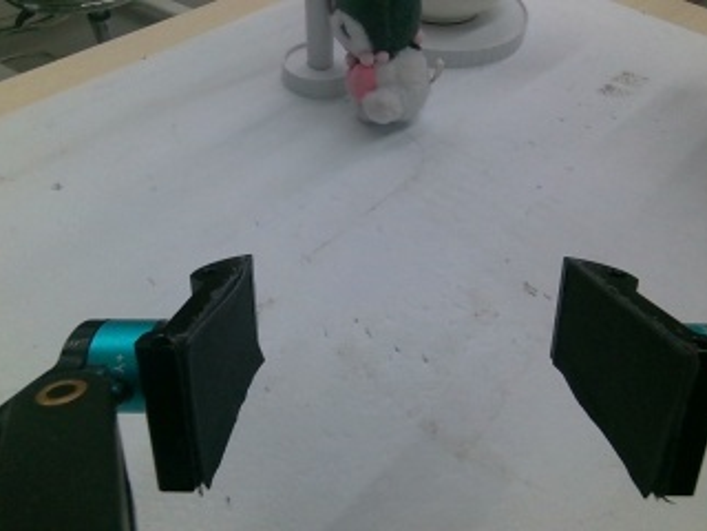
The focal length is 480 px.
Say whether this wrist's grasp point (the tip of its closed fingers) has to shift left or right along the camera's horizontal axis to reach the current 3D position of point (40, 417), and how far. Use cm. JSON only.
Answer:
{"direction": "left", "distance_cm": 5.1}

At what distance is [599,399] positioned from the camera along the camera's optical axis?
87 mm

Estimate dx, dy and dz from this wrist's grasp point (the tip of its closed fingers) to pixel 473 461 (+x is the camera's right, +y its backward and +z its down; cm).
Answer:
(3.9, -8.7, 7.5)

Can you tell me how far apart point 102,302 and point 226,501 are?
0.119m

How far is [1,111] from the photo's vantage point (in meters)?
0.361

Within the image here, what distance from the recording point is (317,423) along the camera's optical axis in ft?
0.683

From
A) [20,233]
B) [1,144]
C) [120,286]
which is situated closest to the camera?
[120,286]

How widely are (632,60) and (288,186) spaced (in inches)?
12.97

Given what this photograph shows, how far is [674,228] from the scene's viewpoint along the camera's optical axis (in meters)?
0.288

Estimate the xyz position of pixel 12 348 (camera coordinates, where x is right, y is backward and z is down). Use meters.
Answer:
(-0.160, -0.225, 0.039)

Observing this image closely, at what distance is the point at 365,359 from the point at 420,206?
0.107 metres

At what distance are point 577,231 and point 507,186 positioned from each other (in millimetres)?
51

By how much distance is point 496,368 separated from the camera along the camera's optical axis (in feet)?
0.745

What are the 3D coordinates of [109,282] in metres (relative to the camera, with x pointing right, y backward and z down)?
(-0.127, -0.250, 0.009)

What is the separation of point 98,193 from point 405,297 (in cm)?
19.4

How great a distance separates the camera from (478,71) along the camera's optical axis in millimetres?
386

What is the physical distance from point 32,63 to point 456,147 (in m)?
1.647

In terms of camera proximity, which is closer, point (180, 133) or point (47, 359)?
point (47, 359)

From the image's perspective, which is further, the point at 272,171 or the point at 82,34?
the point at 82,34

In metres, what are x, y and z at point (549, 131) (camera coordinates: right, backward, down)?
(0.141, -0.342, -0.096)

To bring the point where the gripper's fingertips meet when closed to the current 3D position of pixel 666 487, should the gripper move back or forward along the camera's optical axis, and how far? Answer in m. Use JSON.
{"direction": "back", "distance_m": 0.041}

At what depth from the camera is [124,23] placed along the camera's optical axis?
1645 mm

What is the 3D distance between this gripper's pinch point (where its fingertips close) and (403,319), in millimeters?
131

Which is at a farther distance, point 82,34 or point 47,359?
point 82,34

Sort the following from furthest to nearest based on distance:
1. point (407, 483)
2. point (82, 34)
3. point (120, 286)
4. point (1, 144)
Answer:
point (82, 34) > point (1, 144) > point (120, 286) > point (407, 483)

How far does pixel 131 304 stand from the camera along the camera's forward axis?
9.52 inches

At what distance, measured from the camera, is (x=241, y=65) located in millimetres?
379
